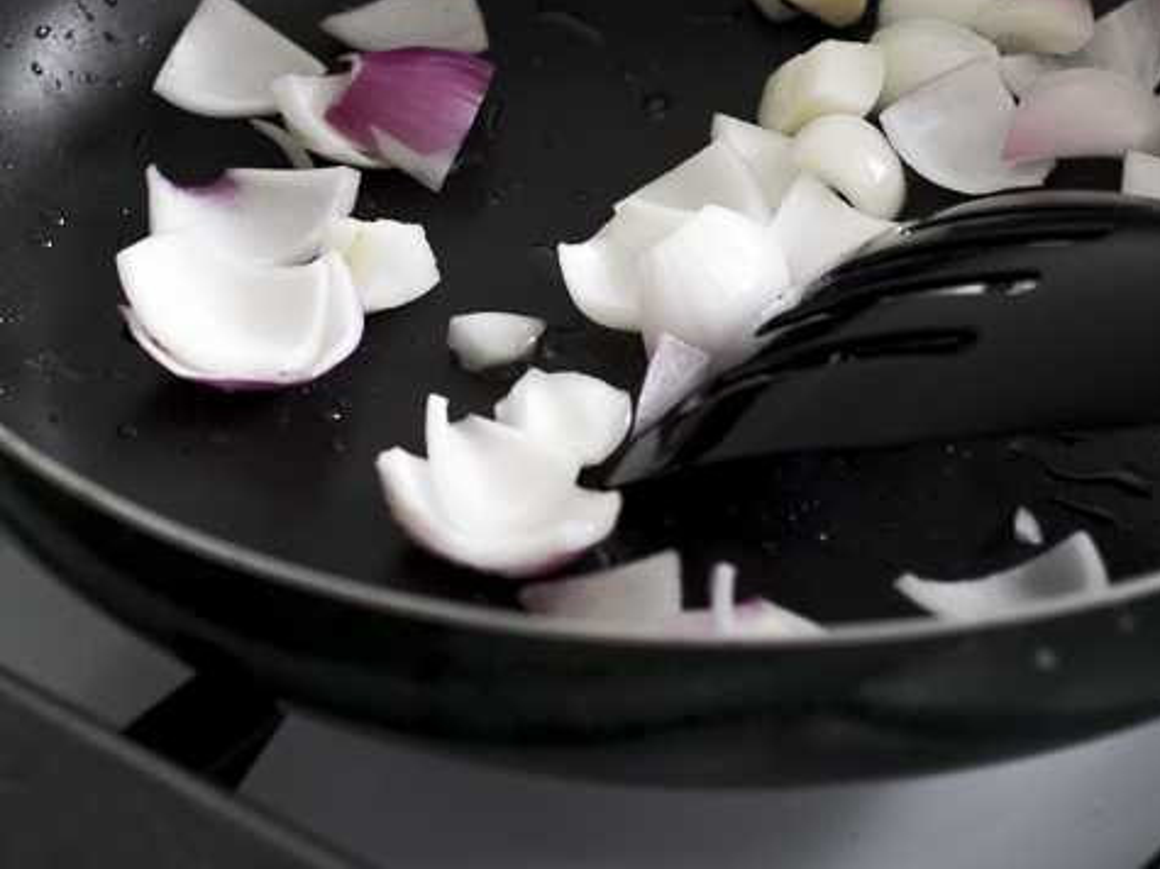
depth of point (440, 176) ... 44.8 cm.
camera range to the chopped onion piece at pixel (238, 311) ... 41.6 cm.
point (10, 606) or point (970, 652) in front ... Point (970, 652).
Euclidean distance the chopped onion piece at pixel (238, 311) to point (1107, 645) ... 16.8 cm.
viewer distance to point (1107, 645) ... 31.6 cm.
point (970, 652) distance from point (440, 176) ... 17.1 cm.
